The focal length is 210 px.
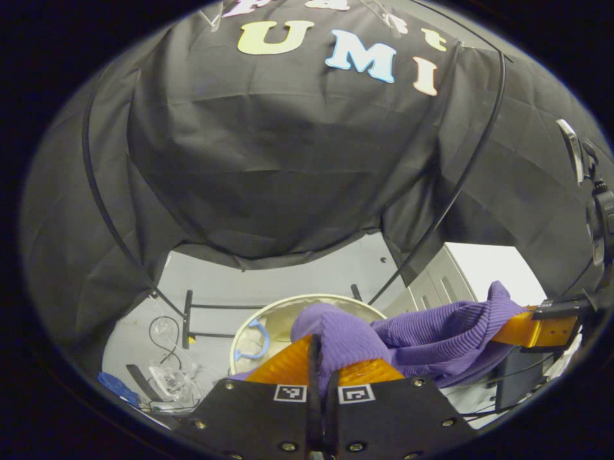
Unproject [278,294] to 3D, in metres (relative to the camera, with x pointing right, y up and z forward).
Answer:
(-0.139, -0.349, 0.926)

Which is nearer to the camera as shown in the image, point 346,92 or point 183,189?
point 346,92

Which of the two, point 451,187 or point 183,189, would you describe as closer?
point 183,189

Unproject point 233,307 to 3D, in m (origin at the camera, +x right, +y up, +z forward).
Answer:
(-0.339, -0.399, 0.826)

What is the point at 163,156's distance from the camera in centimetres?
66.6

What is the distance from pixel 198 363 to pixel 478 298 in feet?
3.38

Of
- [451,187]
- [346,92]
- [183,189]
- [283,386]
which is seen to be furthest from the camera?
[451,187]

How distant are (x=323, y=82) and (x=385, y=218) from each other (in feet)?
3.50

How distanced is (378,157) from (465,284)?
0.75m

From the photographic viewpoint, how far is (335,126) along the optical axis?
0.74 m

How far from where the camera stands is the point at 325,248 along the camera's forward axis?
1.17 metres

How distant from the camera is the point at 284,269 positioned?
1.05 m

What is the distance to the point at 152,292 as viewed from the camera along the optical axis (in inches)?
31.19

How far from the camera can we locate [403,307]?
2.140ft

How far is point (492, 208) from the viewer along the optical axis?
68.4 centimetres

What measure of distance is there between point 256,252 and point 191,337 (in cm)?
59.5

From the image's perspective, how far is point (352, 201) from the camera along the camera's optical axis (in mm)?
1020

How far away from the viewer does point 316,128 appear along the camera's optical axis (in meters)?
0.73

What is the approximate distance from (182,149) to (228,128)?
0.22 meters

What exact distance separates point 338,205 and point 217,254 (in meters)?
0.70

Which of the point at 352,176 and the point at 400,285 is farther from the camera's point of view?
the point at 400,285

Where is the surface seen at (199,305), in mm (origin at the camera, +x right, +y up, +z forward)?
(-511, -397, 805)

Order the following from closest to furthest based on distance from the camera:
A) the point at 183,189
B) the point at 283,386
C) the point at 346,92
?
the point at 283,386 < the point at 346,92 < the point at 183,189
